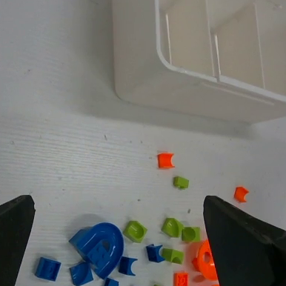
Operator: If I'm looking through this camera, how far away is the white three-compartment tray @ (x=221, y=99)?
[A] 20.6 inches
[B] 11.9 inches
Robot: B
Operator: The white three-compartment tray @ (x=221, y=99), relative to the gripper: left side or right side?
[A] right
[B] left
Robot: A
